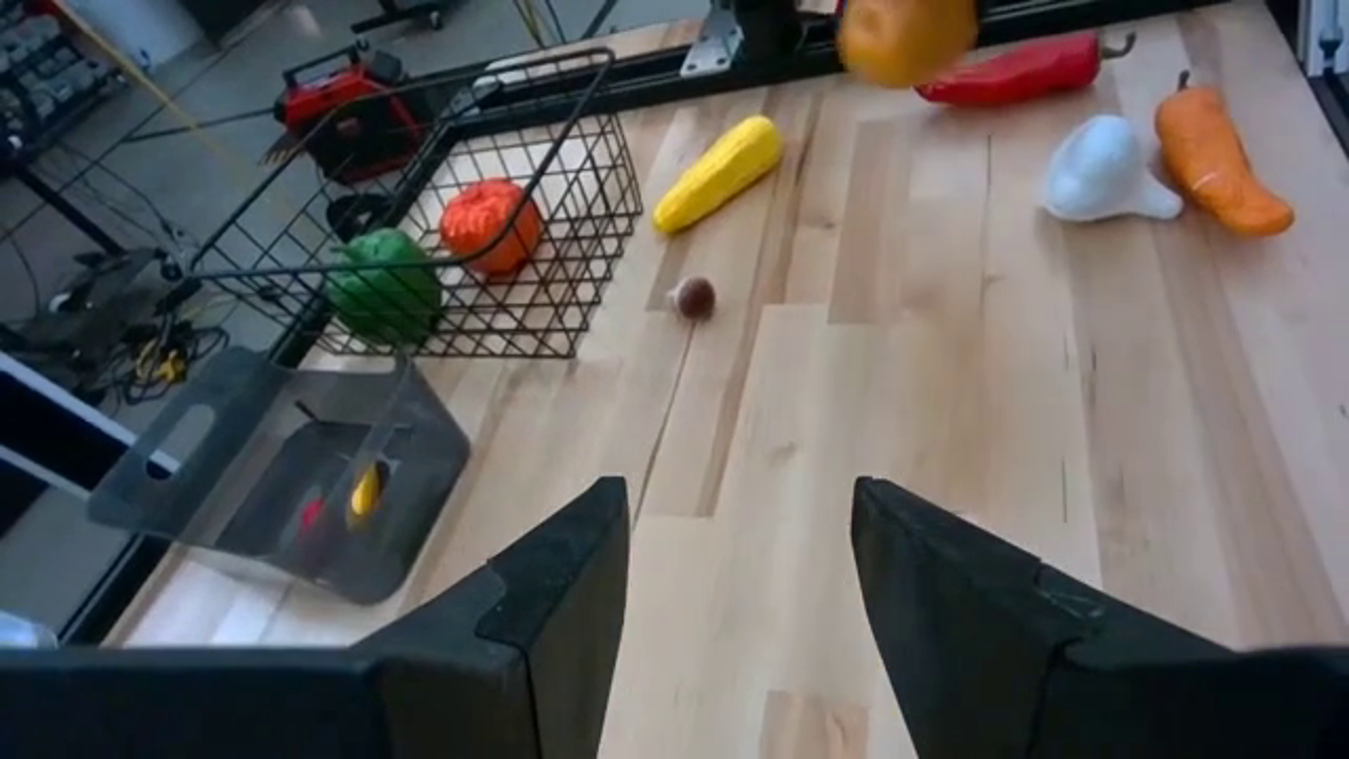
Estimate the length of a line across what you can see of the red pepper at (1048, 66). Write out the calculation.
True size ≈ 15.3 cm
Edges: (921, 95), (1131, 48)
Size in pixels = √((1131 − 921)² + (95 − 48)²) = 215 px
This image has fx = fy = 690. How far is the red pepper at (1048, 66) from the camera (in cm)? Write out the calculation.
Depth = focal length × true size / size in pixels = 690 × 15.3 / 215 = 49.1 cm
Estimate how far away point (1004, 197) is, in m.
0.439
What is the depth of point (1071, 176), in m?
0.380
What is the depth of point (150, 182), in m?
3.421
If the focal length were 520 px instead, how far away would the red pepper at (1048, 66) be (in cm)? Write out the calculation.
Depth = focal length × true size / size in pixels = 520 × 15.3 / 215 = 37.0 cm
